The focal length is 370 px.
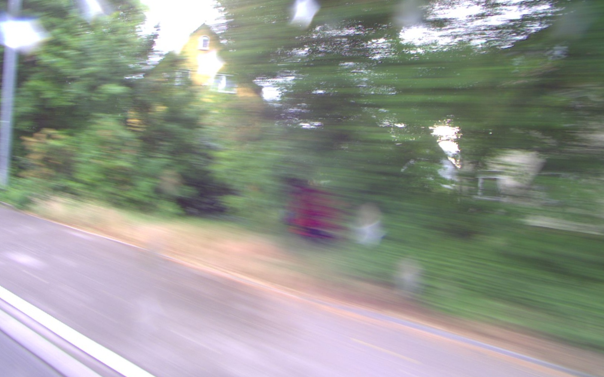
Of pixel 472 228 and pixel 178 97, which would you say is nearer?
pixel 472 228

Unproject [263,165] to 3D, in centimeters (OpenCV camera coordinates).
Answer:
(-92, -51, 862)

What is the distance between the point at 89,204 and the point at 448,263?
7597mm

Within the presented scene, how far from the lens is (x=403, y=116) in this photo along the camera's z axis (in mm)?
3751

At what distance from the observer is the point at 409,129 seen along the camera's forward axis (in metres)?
4.04

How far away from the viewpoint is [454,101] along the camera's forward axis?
12.4 ft

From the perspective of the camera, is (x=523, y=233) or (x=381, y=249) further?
(x=381, y=249)

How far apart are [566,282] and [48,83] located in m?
11.9

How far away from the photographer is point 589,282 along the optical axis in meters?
4.22

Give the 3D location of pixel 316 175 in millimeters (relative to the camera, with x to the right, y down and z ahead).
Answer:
(216, -175, 5424)

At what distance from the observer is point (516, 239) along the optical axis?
4.40 metres

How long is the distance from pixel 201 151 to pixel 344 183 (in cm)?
916

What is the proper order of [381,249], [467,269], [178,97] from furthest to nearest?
[178,97], [381,249], [467,269]

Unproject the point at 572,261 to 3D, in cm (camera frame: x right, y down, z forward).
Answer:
(299, 78, 427)

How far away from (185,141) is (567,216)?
9233mm

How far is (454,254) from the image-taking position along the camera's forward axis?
14.7 feet

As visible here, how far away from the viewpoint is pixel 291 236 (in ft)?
26.5

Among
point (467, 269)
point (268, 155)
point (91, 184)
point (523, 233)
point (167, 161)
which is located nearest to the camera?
point (523, 233)

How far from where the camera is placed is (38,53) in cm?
976

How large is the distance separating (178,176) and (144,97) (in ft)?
7.95

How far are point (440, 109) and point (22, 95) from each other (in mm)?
11549

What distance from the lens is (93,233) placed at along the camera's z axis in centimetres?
660
